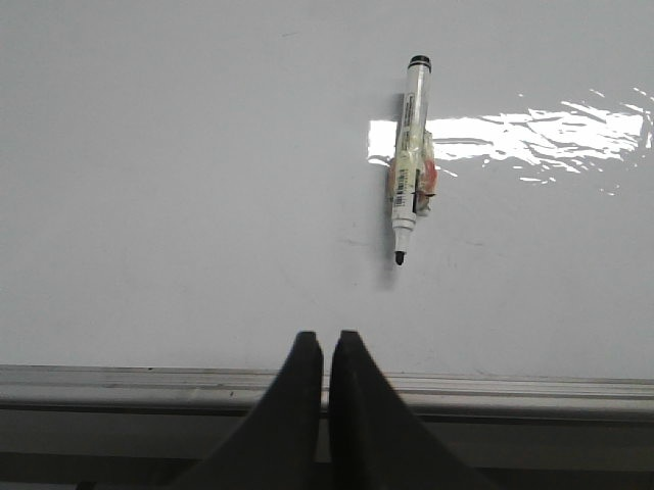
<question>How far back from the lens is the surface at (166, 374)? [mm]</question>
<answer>287 mm</answer>
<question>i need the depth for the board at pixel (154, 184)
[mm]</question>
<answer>325 mm</answer>
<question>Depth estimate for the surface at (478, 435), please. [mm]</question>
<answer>284 mm</answer>
